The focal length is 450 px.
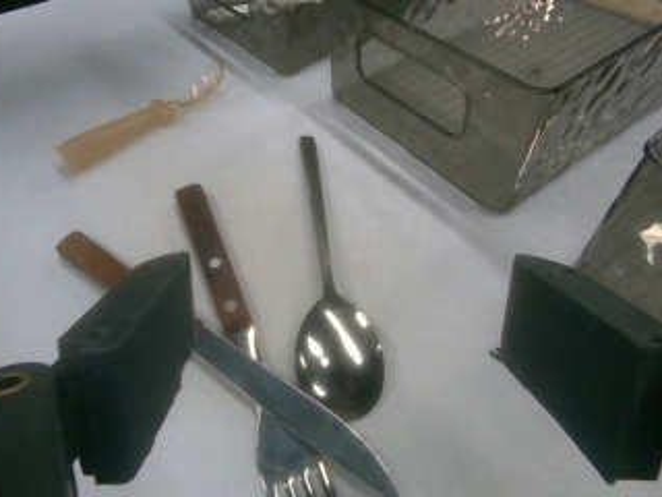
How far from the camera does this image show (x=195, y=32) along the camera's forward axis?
0.385 metres

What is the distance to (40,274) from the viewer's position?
22.9 cm

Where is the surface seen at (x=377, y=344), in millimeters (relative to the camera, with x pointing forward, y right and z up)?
(193, 19, -41)

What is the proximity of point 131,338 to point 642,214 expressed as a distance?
0.184m

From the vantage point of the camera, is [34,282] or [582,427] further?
[34,282]

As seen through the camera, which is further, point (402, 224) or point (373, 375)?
point (402, 224)

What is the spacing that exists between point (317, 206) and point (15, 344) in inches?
6.43

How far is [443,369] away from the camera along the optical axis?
0.195 metres

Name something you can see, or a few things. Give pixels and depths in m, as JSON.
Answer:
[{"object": "spoon", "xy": [338, 342], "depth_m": 0.191}]

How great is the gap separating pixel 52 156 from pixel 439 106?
0.813ft

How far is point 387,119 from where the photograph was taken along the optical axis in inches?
10.94

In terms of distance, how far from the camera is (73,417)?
0.207 feet

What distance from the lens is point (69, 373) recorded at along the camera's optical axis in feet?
0.203

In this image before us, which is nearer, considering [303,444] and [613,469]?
[613,469]

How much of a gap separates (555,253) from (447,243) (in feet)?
0.173

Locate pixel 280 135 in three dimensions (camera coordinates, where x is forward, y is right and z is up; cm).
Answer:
(29.5, -3.4, 7.4)

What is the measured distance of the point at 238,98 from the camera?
322 mm

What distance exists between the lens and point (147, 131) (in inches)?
11.84
